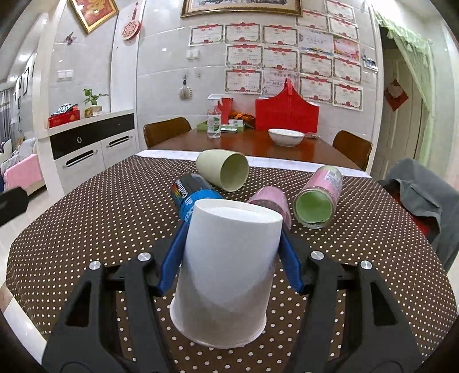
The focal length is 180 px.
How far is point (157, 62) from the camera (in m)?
1.20
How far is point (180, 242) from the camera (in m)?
0.09
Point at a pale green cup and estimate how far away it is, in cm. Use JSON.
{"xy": [235, 170], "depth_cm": 37.4}
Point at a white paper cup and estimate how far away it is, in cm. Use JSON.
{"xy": [219, 305], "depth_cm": 8.1}
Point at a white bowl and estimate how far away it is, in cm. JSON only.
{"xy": [284, 137], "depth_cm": 71.6}
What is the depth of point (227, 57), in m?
1.11
